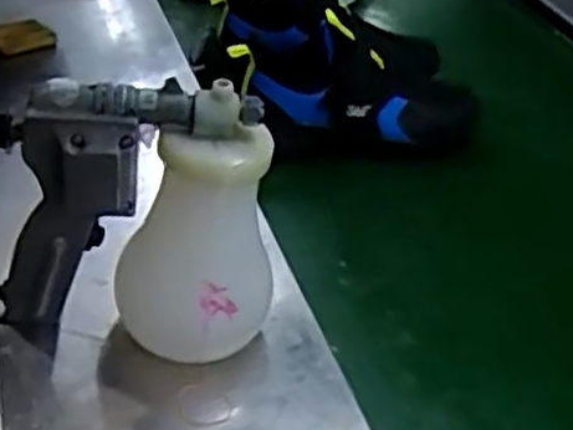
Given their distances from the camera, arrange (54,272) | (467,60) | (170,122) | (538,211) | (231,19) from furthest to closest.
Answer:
(467,60), (231,19), (538,211), (54,272), (170,122)

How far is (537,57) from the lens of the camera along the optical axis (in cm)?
118.2

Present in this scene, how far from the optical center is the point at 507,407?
0.682 m

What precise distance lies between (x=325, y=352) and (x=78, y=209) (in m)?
0.208

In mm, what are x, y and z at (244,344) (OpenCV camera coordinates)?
(-30, 92, 643)

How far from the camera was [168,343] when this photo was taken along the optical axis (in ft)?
2.057

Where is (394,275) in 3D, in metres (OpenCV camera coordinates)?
(0.095, 0.053, 0.790)

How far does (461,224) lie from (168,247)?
0.342m

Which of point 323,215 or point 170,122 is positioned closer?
point 170,122

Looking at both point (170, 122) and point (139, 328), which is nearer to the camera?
point (170, 122)

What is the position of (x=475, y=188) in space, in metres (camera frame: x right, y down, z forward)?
(0.184, -0.026, 0.875)

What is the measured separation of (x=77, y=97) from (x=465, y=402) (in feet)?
1.205

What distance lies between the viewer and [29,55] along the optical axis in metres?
0.954

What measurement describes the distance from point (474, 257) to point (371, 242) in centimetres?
9.7

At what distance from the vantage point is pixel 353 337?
723mm

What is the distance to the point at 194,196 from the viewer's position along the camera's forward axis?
568mm

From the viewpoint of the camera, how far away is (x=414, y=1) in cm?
137.5

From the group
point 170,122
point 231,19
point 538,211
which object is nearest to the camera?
point 170,122

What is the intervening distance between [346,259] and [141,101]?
1.070 feet

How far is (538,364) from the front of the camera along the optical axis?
720 millimetres

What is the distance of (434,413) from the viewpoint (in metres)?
0.677

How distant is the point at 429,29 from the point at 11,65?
0.651 m
